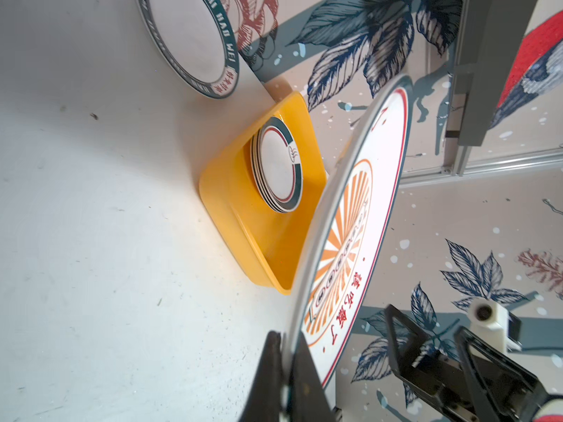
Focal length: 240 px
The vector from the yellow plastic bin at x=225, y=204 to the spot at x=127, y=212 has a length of 10 cm.
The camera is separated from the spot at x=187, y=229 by 31 cm.
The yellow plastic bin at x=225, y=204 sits 30 cm from the camera.
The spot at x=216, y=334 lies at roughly 34 cm from the camera.
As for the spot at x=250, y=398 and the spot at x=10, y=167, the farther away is the spot at x=10, y=167.
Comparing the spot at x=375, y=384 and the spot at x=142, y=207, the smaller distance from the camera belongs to the spot at x=142, y=207.
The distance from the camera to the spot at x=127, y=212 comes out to 25 cm.
